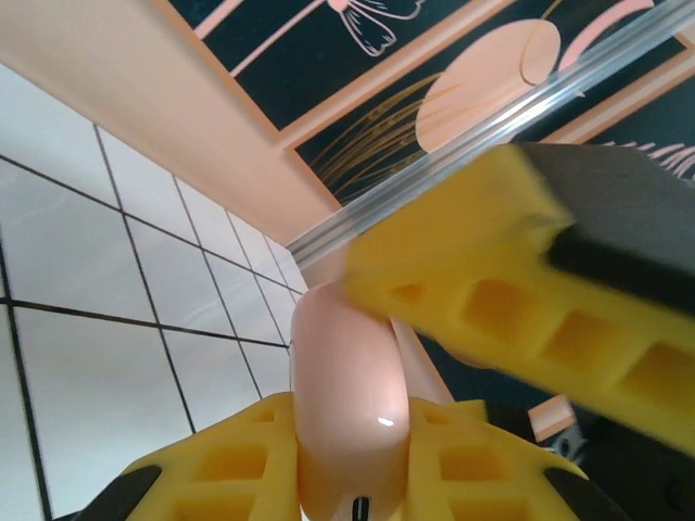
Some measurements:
(1) Give me the range from the camera to point (414, 321).
Solution: Roughly 74 mm.
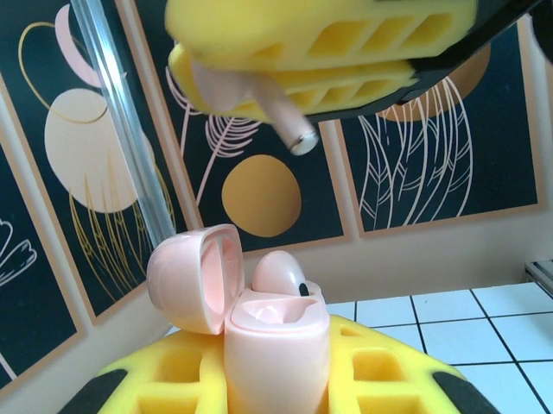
(2) Give me the range from the camera to point (305, 185).
Solution: Roughly 707 mm.
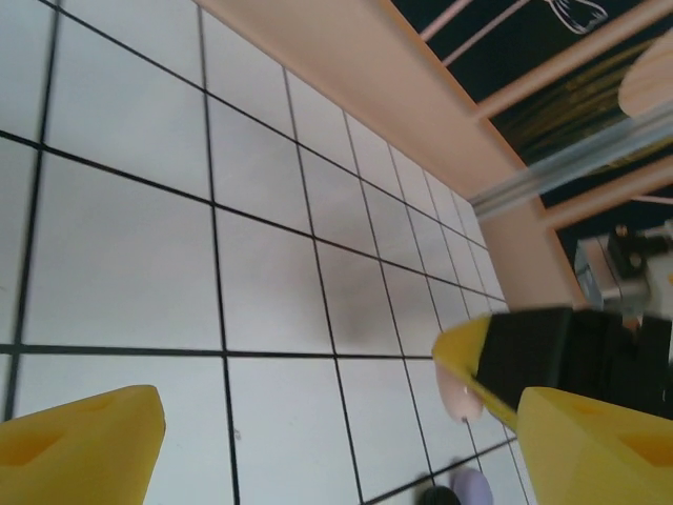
(3) Give me the range from the camera to point (618, 374).
Solution: Roughly 174 mm.
